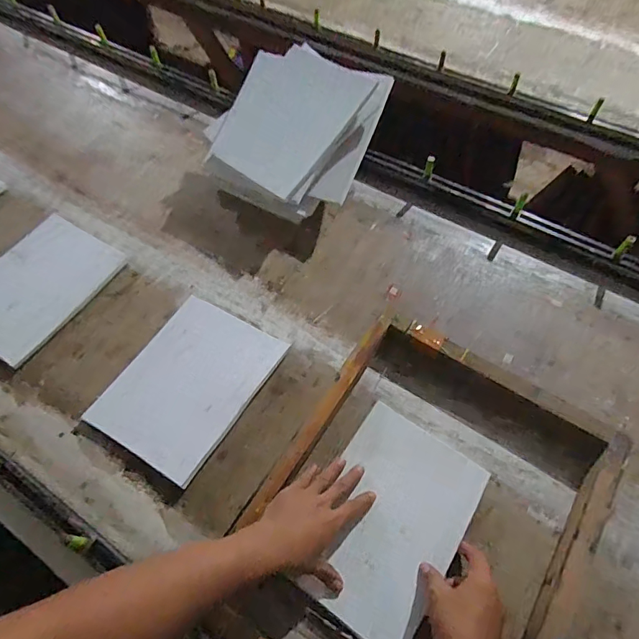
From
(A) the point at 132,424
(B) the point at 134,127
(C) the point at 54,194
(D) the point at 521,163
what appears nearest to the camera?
(A) the point at 132,424

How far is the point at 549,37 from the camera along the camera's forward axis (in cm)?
112.7

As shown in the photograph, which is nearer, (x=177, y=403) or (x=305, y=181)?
(x=177, y=403)

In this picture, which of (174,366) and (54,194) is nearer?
(174,366)

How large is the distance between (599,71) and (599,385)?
2.709 feet

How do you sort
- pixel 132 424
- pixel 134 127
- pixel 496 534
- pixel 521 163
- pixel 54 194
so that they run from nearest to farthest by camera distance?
pixel 496 534, pixel 132 424, pixel 54 194, pixel 134 127, pixel 521 163

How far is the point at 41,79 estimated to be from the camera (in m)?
1.09

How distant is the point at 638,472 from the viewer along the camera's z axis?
62.3cm

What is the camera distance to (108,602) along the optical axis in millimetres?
353

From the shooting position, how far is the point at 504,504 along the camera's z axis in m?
0.62

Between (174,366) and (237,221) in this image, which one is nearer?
(174,366)

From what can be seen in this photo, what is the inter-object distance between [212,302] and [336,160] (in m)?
0.34

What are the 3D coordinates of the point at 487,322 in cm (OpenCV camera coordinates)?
(29.0, 0.6, 76.7)

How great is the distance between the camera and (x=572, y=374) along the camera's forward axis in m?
0.71

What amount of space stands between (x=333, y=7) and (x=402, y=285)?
0.92m

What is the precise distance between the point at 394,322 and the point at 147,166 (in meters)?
0.63

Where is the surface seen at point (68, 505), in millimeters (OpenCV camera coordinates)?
(-354, 262, 626)

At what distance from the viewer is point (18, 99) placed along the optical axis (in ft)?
3.51

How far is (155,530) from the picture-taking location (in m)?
0.62

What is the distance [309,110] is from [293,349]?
17.25 inches

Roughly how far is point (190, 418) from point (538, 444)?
0.54 m

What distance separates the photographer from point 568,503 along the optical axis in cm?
61.1

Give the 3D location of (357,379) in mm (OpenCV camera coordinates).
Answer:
(59, 95, 700)
